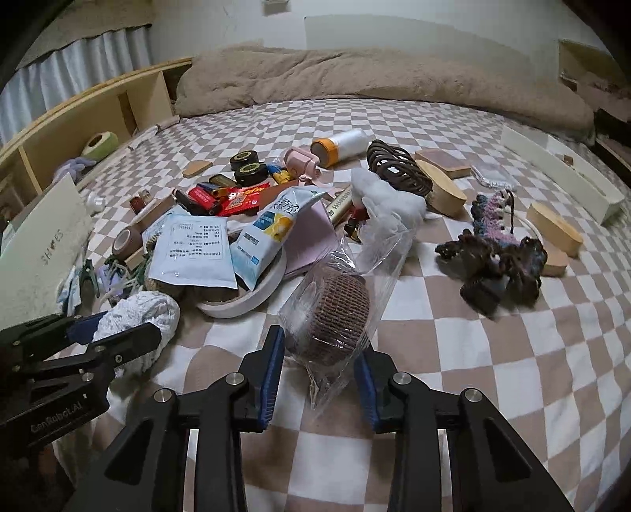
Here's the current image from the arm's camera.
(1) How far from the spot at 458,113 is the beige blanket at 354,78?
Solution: About 38.0 centimeters.
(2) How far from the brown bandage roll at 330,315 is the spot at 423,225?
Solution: About 16.9 centimeters.
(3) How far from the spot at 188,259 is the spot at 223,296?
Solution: About 4.1 centimeters.
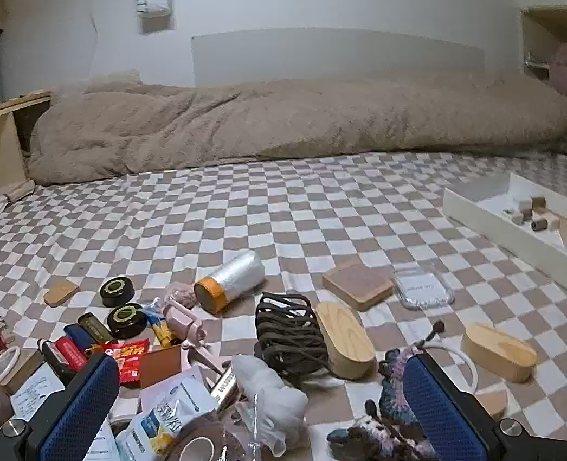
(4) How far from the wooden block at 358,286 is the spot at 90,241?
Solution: About 49.0 centimeters.
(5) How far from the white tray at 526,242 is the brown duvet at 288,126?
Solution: About 67.8 centimeters.
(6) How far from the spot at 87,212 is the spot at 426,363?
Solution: About 76.5 centimeters.
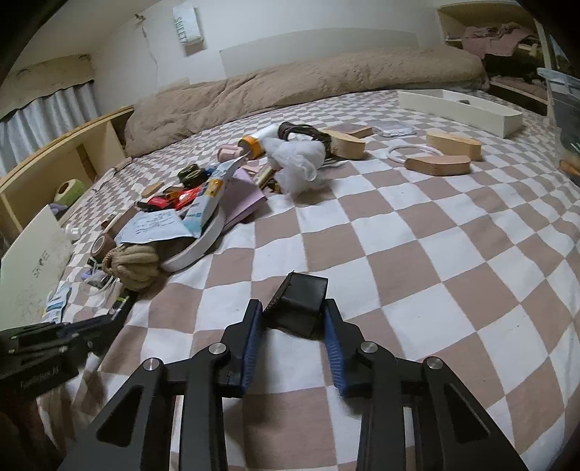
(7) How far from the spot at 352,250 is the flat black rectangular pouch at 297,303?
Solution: About 5.9 centimeters.
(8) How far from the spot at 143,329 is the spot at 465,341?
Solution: About 19.6 centimeters.
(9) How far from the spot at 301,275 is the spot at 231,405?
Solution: About 7.7 centimeters.
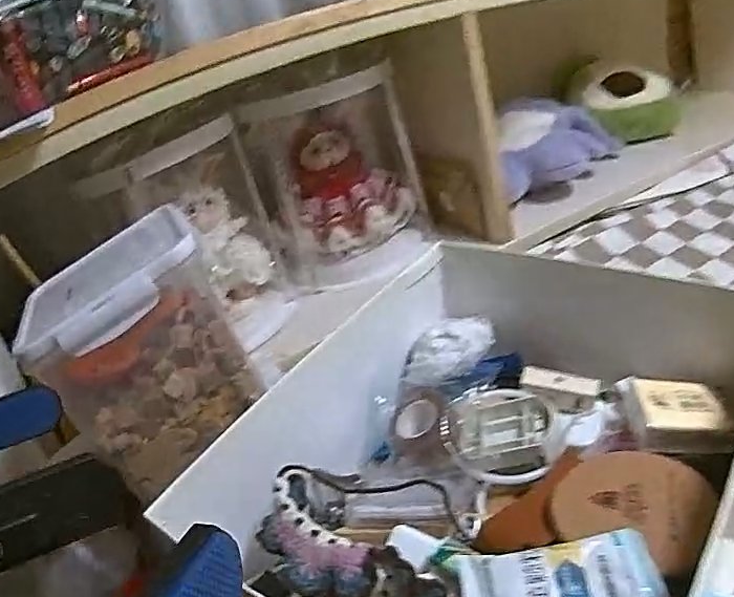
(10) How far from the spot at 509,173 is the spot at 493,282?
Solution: About 29.2 centimeters.
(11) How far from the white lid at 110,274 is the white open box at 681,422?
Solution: About 37.2 centimeters.
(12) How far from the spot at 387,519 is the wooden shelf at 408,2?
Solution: About 42.6 centimeters.
